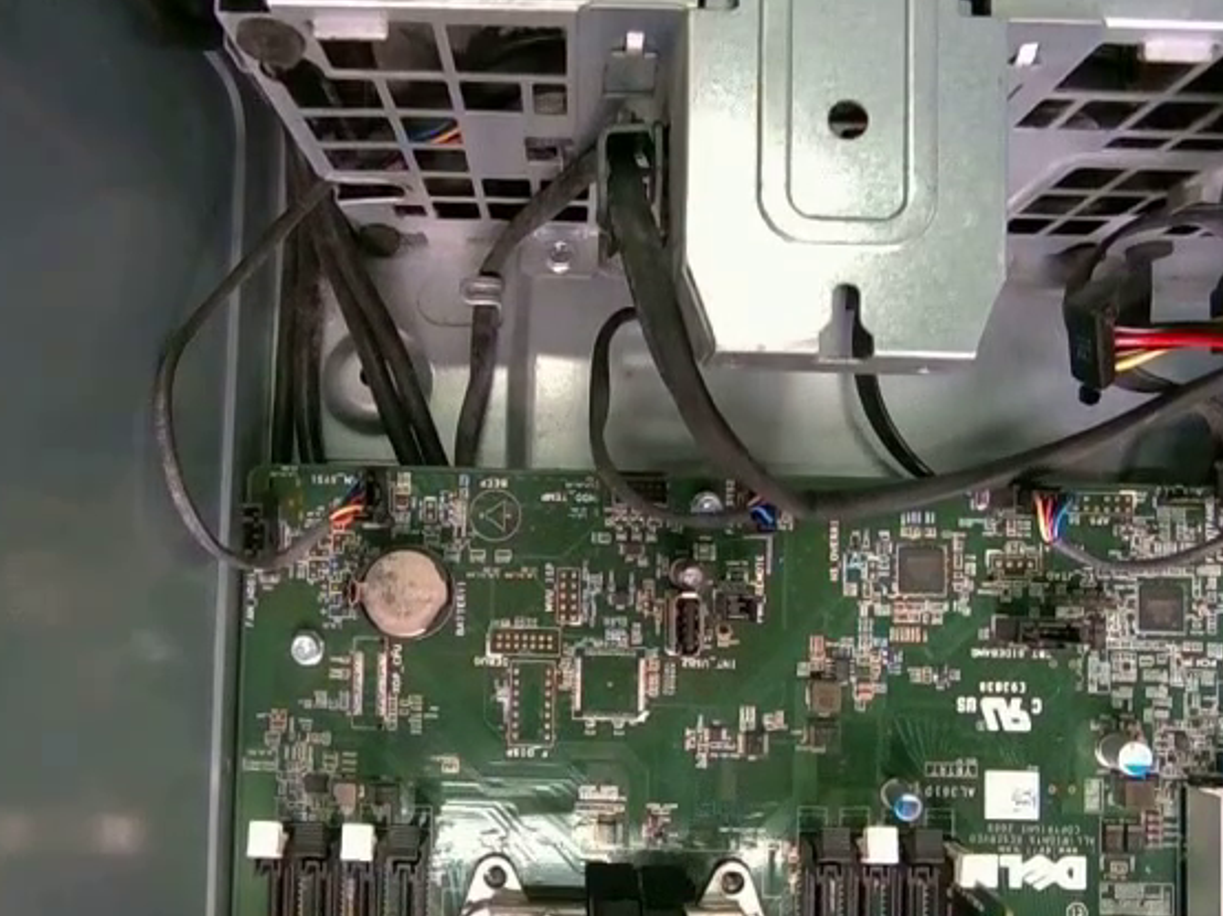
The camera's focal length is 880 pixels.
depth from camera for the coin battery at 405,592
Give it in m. About 0.202 meters from the camera.
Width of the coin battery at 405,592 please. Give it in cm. 2.0 centimeters or so.
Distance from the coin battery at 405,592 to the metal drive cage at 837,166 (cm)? Best guess: 12.7 centimeters.
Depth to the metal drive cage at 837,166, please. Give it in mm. Estimated at 128 millimeters.
